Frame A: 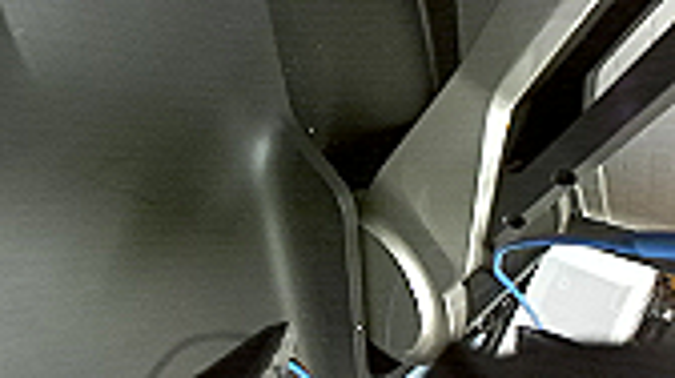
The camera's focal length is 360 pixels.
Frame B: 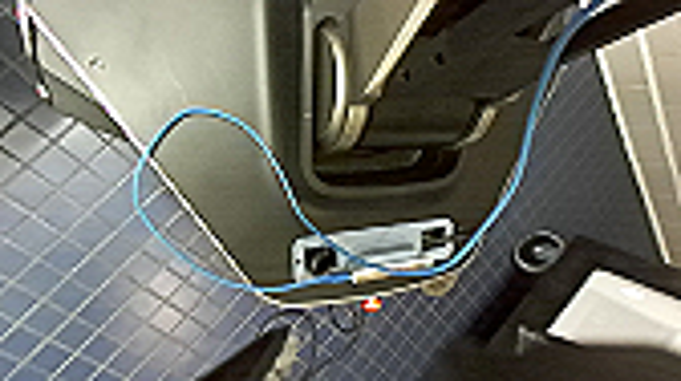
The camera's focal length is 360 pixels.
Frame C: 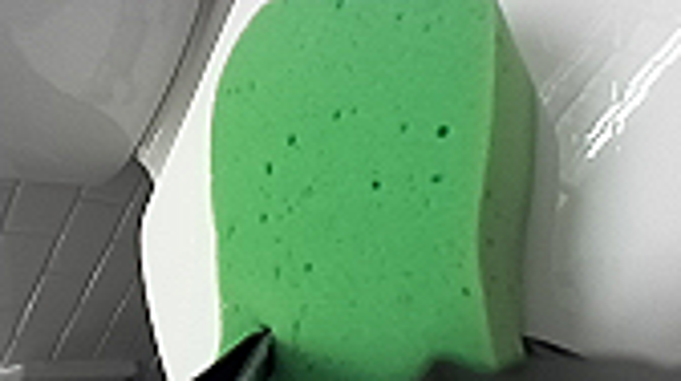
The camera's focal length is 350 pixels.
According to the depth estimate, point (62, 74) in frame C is 263 millimeters from the camera.
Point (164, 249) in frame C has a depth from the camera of 301 millimeters.
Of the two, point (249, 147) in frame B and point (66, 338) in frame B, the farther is point (66, 338) in frame B.
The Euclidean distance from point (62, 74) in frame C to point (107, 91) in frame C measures 30 millimeters.
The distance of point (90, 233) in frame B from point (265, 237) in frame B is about 396 millimeters.
